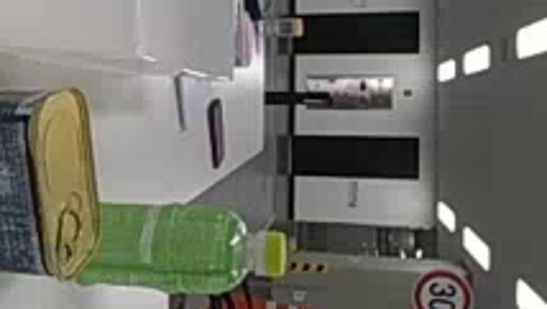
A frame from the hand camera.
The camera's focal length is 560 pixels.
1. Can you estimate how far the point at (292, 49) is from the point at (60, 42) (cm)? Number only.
691.6
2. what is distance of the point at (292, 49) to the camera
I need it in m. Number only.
7.073
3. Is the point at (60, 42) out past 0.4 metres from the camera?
No
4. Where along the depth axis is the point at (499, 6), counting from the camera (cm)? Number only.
538.5
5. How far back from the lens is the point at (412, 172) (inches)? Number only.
295.1
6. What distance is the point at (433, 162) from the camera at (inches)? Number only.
295.7
